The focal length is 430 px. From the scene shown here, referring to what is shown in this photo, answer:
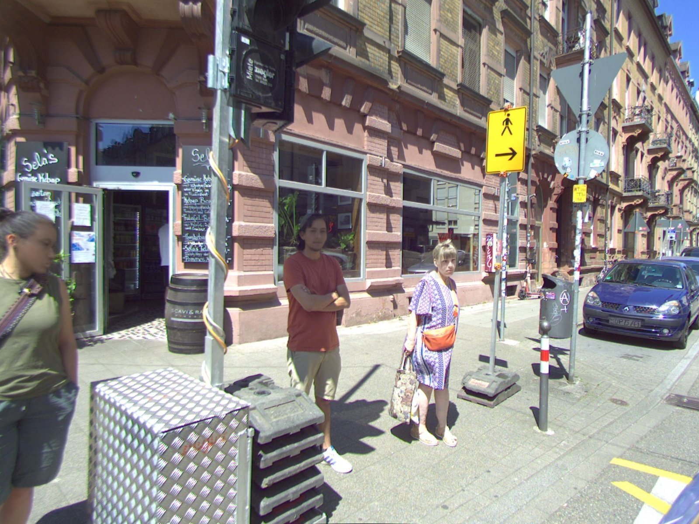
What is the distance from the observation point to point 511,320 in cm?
873

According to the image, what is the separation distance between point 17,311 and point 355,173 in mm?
6542

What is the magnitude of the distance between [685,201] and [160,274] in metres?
38.1

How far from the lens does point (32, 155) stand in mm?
6159

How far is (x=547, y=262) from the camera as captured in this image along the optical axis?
14966mm

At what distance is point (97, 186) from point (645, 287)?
895 cm

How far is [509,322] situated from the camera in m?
8.51

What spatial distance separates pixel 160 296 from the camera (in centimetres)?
544

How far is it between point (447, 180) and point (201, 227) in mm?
6920

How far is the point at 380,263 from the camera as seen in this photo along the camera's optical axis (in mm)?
8411

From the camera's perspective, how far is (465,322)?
8298 millimetres

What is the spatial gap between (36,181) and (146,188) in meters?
1.29

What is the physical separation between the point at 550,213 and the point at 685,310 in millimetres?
8642

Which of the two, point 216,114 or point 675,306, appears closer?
point 216,114

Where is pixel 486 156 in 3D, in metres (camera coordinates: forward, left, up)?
(4.34, -1.40, 1.04)

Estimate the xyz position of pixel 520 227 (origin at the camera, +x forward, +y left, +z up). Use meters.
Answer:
(13.12, -5.27, 1.02)

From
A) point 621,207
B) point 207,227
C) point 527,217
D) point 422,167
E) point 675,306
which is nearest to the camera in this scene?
point 207,227

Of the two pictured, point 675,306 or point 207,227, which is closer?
point 207,227

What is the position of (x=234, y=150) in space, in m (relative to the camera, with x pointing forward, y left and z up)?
(6.20, 1.62, 1.52)

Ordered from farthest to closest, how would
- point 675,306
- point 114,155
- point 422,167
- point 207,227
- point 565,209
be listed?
point 565,209 → point 114,155 → point 422,167 → point 675,306 → point 207,227

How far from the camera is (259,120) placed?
2.28m

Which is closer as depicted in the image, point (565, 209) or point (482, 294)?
point (482, 294)

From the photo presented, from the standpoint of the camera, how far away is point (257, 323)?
21.0ft
